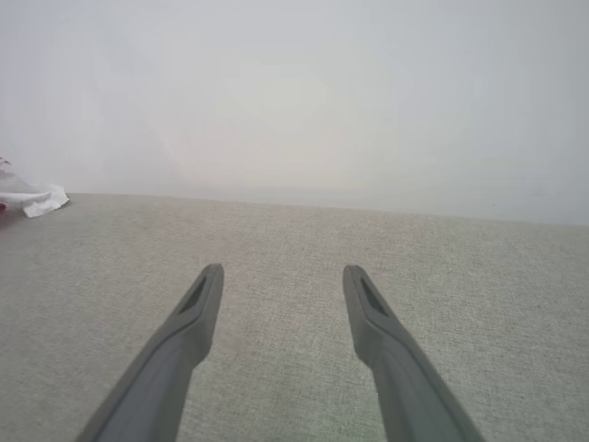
Operator: what is distance of the surface at (273, 55) to the camera
Use cm. Don't use digits.
Robot: forty-two centimetres
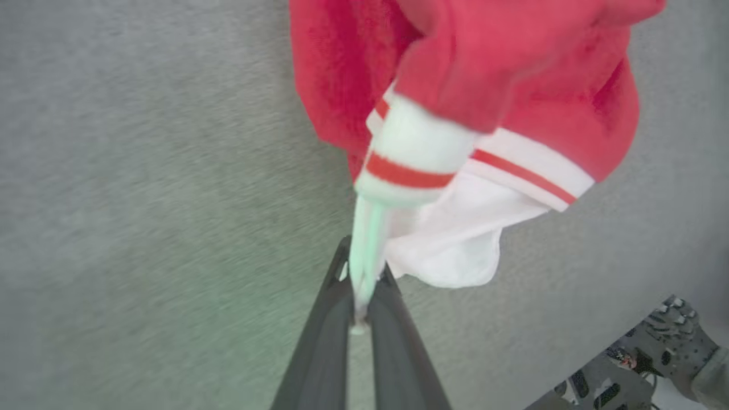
Operator: what is distance of the surface at (203, 74) to the camera
Use cm. Don't use digits.
Robot: thirteen centimetres
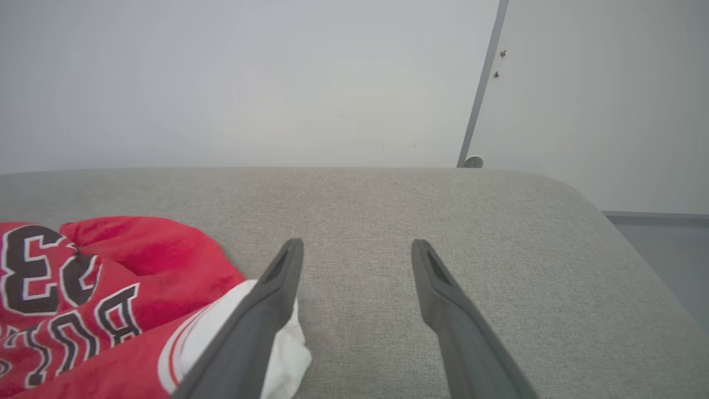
Operator: what is distance of the surface at (271, 25) to the camera
Use cm. Don't use digits.
Robot: forty-four centimetres
